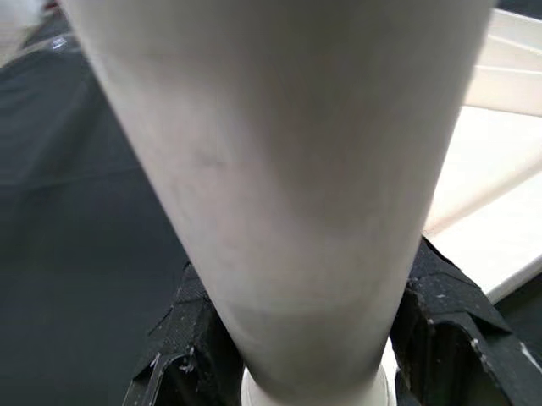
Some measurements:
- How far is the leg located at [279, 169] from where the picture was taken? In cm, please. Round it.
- 5 centimeters
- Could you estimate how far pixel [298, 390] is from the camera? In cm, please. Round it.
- 7 centimeters
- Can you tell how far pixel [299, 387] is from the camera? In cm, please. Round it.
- 7 centimeters
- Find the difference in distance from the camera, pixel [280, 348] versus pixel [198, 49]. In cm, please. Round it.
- 2 centimeters
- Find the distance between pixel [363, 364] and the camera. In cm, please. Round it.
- 7 centimeters
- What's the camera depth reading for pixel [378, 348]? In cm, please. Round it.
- 7 centimeters
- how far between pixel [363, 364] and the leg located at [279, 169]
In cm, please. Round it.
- 5 centimeters
